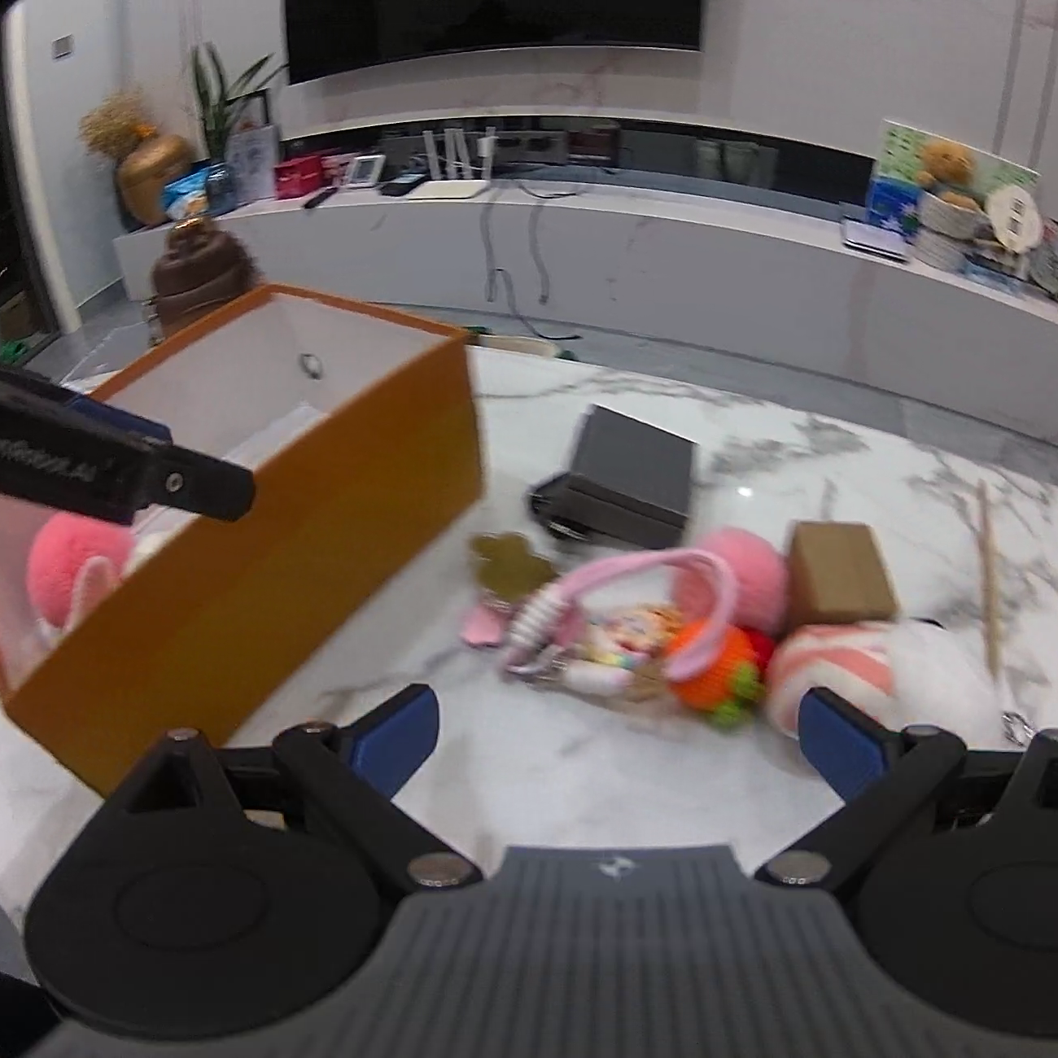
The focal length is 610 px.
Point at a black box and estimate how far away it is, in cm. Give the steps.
Pixel: (631, 476)
Edge pixels: (571, 462), (689, 505)
Size in the image = sqrt((689 - 571)**2 + (505 - 462)**2) = 126 px
True size ~ 7.0 cm
Distance from the camera = focal length * true size / size in the image = 610 * 7.0 / 126 = 33.9 cm
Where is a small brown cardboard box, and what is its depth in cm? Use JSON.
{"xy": [842, 570], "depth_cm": 27.6}
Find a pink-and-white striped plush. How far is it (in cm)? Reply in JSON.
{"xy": [834, 663], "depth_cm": 23.2}
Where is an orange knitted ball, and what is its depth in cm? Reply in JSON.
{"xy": [712, 663], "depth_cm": 26.4}
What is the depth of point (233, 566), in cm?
22.8
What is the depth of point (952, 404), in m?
1.24
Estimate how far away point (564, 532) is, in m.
0.35
